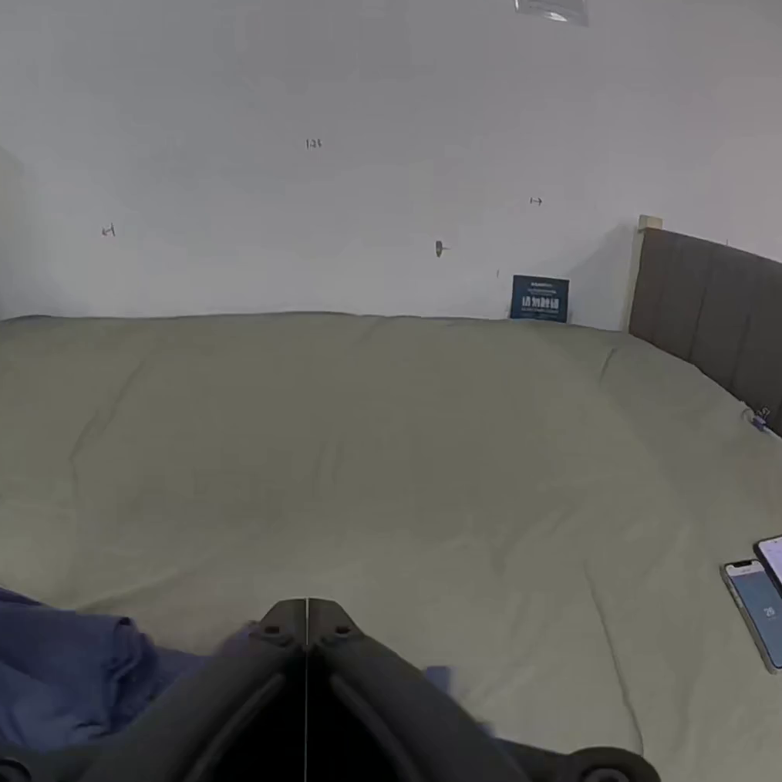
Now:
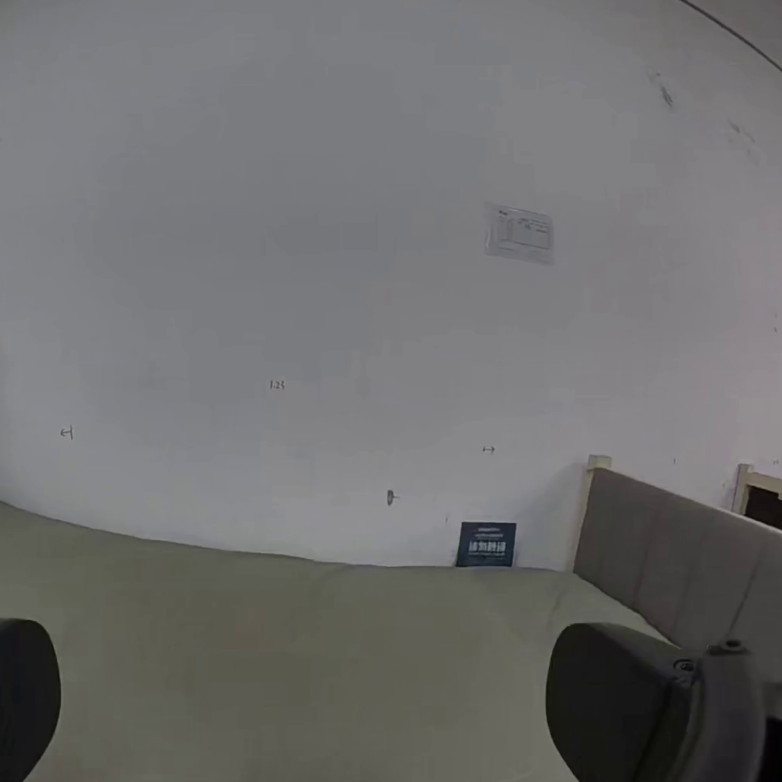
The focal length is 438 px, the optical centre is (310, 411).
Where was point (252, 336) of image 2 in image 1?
[281, 101]
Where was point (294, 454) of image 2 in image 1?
[337, 210]
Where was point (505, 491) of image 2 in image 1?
[555, 246]
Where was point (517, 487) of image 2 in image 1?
[567, 242]
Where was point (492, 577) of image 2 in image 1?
[546, 329]
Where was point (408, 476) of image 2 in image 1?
[454, 226]
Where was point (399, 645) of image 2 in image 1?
[456, 370]
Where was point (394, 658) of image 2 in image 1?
[451, 379]
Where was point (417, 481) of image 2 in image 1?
[464, 232]
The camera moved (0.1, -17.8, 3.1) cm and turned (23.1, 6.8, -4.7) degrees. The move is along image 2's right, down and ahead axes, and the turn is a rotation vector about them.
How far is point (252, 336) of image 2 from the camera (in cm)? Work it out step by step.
Same point in image 1: (281, 101)
Lens distortion: too large to triangulate
Estimated depth ≈ 115.9 cm
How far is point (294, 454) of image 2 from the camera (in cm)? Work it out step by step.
Same point in image 1: (337, 210)
Lens distortion: too large to triangulate
Estimated depth ≈ 117.7 cm
